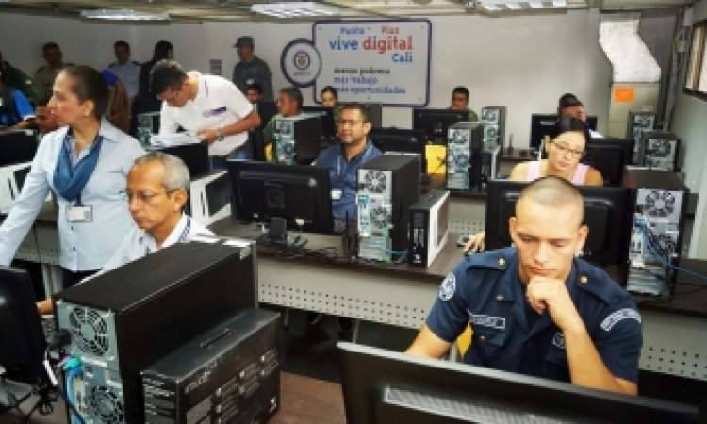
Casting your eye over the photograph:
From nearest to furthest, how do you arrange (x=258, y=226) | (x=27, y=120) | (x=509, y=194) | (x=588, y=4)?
(x=509, y=194)
(x=258, y=226)
(x=27, y=120)
(x=588, y=4)

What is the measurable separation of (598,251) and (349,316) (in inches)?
43.7

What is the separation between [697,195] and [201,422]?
350 cm

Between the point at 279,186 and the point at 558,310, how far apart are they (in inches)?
60.2

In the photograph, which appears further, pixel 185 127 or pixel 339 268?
pixel 185 127

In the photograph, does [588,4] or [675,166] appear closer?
[675,166]

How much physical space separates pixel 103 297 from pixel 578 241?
1.03 m

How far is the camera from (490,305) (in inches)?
56.4

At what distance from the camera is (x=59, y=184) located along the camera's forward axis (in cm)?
210

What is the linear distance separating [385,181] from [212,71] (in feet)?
22.5

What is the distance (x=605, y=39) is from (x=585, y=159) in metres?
3.07

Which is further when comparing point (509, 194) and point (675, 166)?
point (675, 166)

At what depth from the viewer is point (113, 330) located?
3.09ft

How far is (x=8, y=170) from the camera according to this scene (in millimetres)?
3004

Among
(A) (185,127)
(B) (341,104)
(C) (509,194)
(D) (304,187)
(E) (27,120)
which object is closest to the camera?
(C) (509,194)

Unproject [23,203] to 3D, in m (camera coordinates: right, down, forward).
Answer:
(-1.27, -0.03, 2.13)

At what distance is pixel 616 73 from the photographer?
19.2 ft

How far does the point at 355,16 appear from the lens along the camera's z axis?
23.1ft

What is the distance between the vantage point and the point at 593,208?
1.98 metres

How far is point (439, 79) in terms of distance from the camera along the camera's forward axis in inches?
286

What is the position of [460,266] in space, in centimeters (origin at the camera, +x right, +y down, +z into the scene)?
(29, 15, 151)

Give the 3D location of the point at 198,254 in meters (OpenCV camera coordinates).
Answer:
(-0.34, 0.10, 1.23)

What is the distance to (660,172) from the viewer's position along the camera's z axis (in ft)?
6.82
